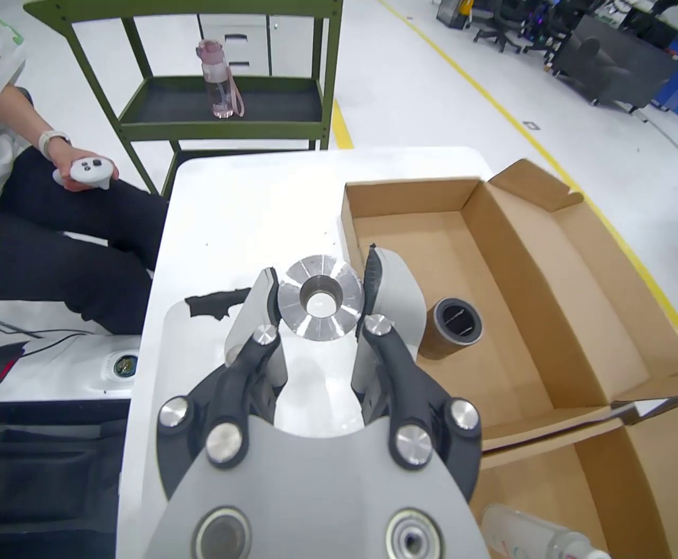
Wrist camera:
[request] I want to know how far the point at column 204, row 26 is from the cardboard box at column 424, row 244. No need to be exact. Use a full sentence.
[reply] The straight-line distance between the point at column 204, row 26 and the cardboard box at column 424, row 244 is 1807 mm.
[request] What distance separates the cardboard box at column 424, row 244 from the camera? No need to be exact. Use a full sentence.
[reply] Looking through the camera, the cardboard box at column 424, row 244 is about 376 mm away.
[request] Between the point at column 259, row 220 and the point at column 562, row 408, which is further from where the shot was taken? Use a full sentence.
[reply] Ranking the point at column 562, row 408 and the point at column 259, row 220 by depth, the farther comes out as the point at column 259, row 220.
[request] Which is farther out, the point at column 204, row 26 or the point at column 542, row 81? Use a full sentence.
[reply] When the point at column 204, row 26 and the point at column 542, row 81 are compared by camera distance, the farther is the point at column 542, row 81.
[request] depth of the point at column 444, row 44
No need to be exact. Use a full sentence.
[reply] Measured from the camera, the point at column 444, row 44 is 2522 mm away.
[request] how far is it the point at column 253, row 53 to the point at column 542, row 81
No need to be exact. Use a full sentence.
[reply] The estimated distance from the point at column 542, row 81 to the point at column 253, row 53 is 2667 mm.
[request] Need depth of the point at column 253, row 53 from the camera. No need to be exact. Use a full sentence.
[reply] The range from the camera to the point at column 253, row 53 is 1460 mm.
[request] Find the depth of the point at column 516, row 523. No need to be exact. Use a full sentence.
[reply] In this image, the depth of the point at column 516, row 523 is roughly 181 mm.
